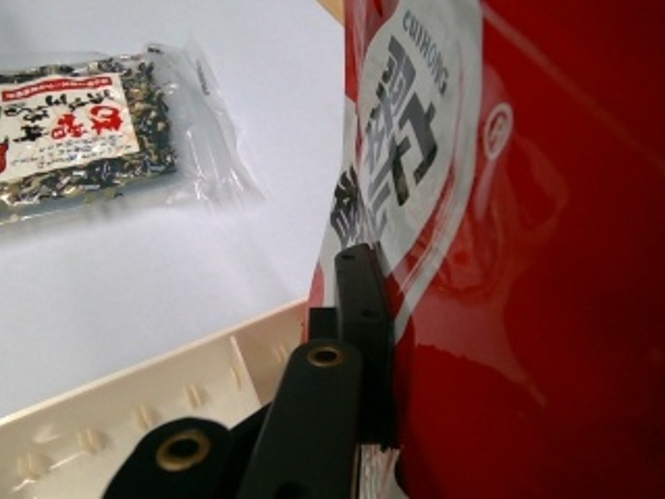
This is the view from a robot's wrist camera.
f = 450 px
**Question:** Please verify whether the lens is less than 0.5 m from pixel x=331, y=102.
1. No
2. Yes
**Answer:** 2

**Question:** Range to pixel x=152, y=321?
1. 0.422 m
2. 0.169 m
3. 0.267 m
**Answer:** 3

**Question:** does pixel x=194, y=211 sit further than 0.5 m away from the lens
1. Yes
2. No
**Answer:** 2

**Question:** Need depth of pixel x=142, y=296 from the camera.
1. 0.135 m
2. 0.276 m
3. 0.066 m
**Answer:** 2

**Question:** Distance of pixel x=40, y=339 from the lens?
1. 0.255 m
2. 0.489 m
**Answer:** 1

**Question:** Is the separation between pixel x=183, y=238 and the camera under 0.2 m?
1. No
2. Yes
**Answer:** 1

